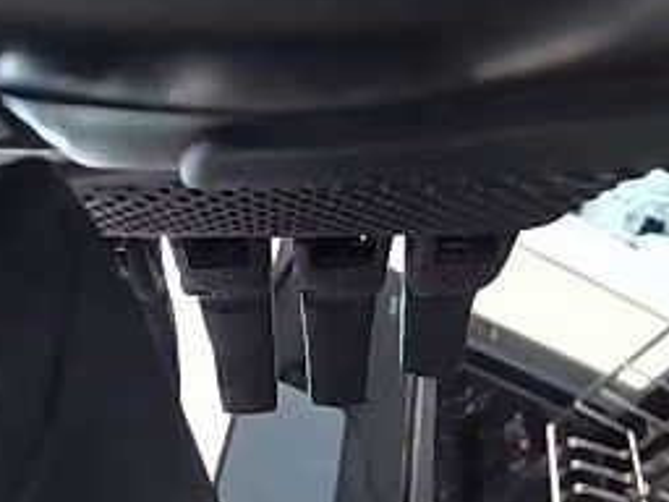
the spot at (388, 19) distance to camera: 6 centimetres
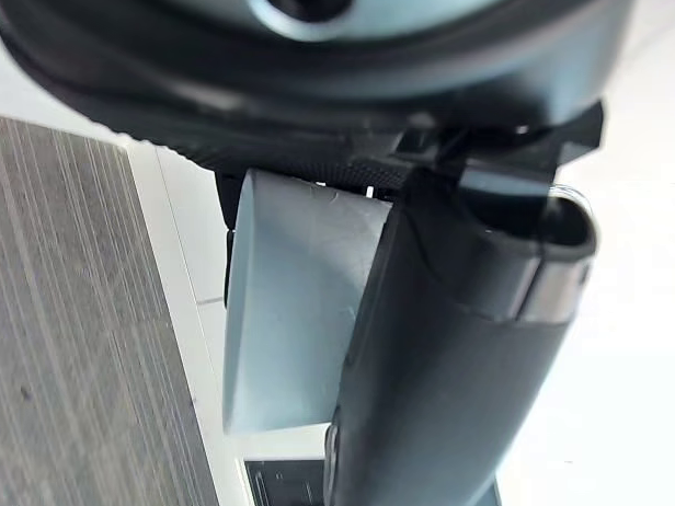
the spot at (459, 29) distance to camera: 4 centimetres
